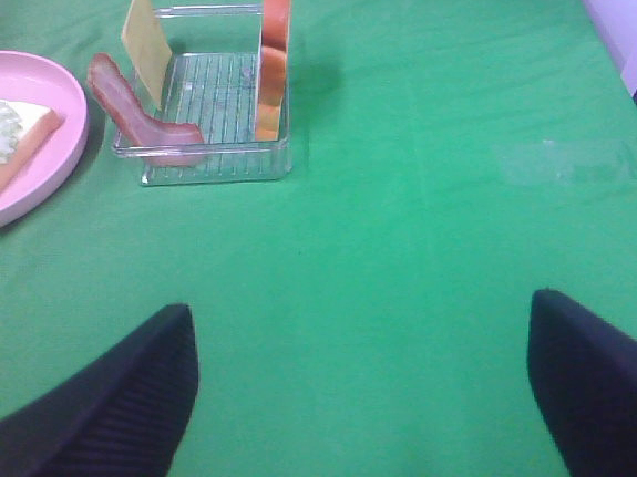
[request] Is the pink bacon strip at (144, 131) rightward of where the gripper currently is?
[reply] No.
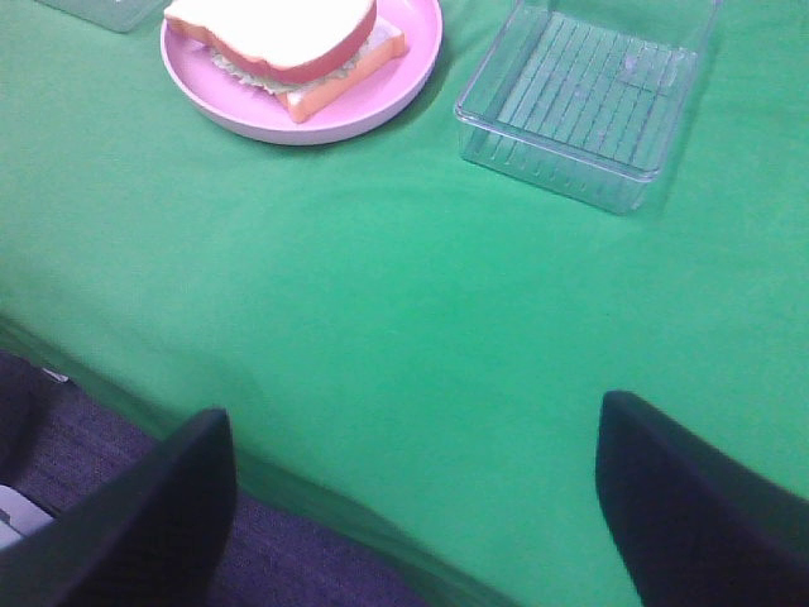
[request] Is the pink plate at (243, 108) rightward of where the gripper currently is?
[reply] No.
